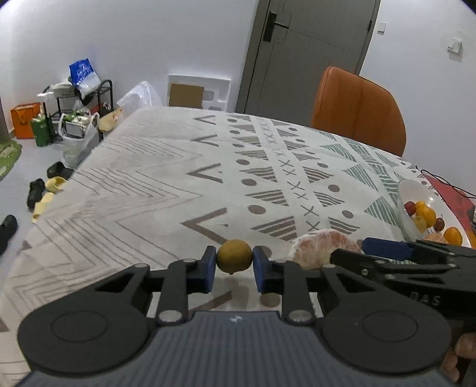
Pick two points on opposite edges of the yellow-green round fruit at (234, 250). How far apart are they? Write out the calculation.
Real span ≈ 2.2 cm
Edge pixels: (234, 239), (234, 272)
Span in the image = 272 - 239 = 33 px
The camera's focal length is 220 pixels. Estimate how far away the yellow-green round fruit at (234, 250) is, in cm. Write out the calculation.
Depth = focal length · real span / span in the image = 220 · 2.2 / 33 = 14.7 cm
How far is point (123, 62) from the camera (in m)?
1.268
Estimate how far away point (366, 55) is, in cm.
122.6
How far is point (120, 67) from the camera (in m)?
1.286
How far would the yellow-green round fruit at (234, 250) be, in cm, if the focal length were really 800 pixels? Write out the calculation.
Depth = focal length · real span / span in the image = 800 · 2.2 / 33 = 53.3 cm
